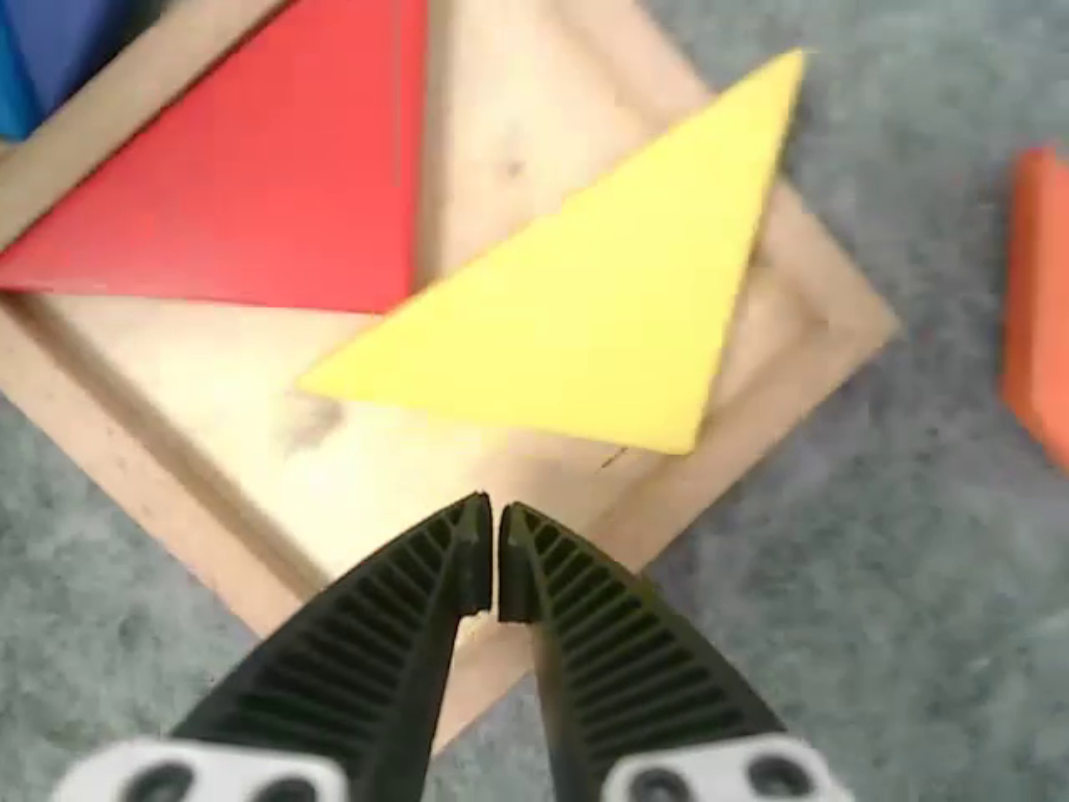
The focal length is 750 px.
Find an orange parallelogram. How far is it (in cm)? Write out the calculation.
Location: (1039, 301)
Edges: (1034, 149), (1034, 436)
Size in pixels = 436 − 149 = 287 px
Real size ≈ 5.5 cm
Depth = focal length × real size ÷ size in pixels = 750 × 5.5 ÷ 287 = 14.4 cm
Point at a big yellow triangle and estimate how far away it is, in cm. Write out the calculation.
Location: (593, 319)
Edges: (548, 215), (696, 438)
Size in pixels = √((696 − 548)² + (438 − 215)²) = 268 px
Real size ≈ 5.1 cm
Depth = focal length × real size ÷ size in pixels = 750 × 5.1 ÷ 268 = 14.3 cm
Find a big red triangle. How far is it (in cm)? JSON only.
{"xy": [269, 167], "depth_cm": 13.9}
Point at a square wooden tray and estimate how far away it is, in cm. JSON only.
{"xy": [186, 503], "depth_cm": 13.6}
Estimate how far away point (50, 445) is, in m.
0.14
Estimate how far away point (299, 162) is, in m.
0.14
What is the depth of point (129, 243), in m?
0.14
